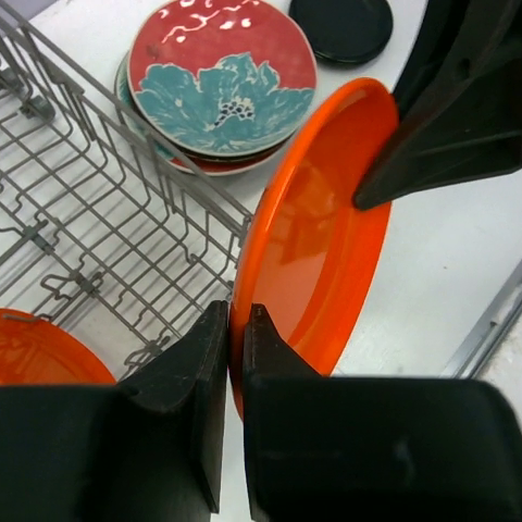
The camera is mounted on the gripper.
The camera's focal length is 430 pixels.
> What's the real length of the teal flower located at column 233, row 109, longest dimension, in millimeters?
186 mm
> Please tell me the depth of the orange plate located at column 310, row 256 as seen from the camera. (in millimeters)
215 mm
